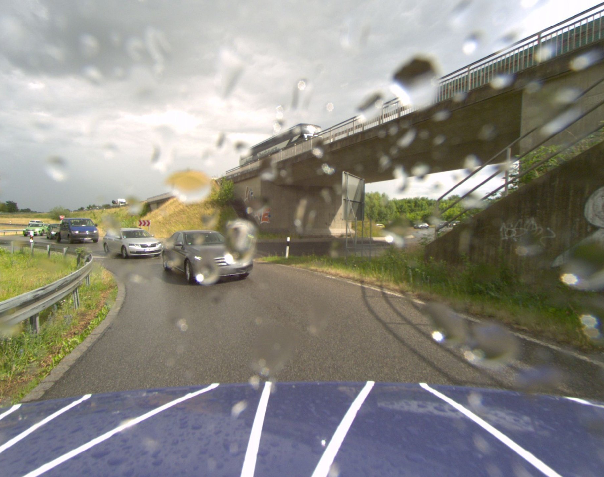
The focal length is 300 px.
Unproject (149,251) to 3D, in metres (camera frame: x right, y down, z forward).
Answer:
(-7.38, 0.63, 13.68)

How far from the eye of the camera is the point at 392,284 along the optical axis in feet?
26.7

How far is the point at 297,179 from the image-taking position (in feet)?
84.3

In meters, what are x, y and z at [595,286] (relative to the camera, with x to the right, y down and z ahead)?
(4.86, 0.80, 5.70)

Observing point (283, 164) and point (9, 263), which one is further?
point (283, 164)

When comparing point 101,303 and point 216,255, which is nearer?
point 101,303

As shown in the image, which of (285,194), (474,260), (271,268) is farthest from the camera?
(285,194)

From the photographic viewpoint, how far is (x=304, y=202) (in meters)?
31.3

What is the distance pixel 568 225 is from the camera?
6.05 meters

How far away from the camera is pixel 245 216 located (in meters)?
29.7

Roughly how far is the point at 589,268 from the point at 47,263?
56.7ft

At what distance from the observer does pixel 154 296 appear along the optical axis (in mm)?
7092

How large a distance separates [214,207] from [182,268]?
2234cm

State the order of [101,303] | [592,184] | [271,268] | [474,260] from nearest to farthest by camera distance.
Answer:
[592,184], [101,303], [474,260], [271,268]

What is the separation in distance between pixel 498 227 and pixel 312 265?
6.22 meters

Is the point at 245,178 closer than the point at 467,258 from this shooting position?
No

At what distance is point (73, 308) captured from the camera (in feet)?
17.7

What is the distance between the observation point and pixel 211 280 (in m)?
7.79

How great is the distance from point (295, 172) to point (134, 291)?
18815 millimetres

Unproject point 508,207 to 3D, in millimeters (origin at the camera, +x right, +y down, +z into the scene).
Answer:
(4392, -675, 7082)

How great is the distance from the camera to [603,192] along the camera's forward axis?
220 inches

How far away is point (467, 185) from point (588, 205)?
8.94 feet

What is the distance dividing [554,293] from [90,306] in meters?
9.09
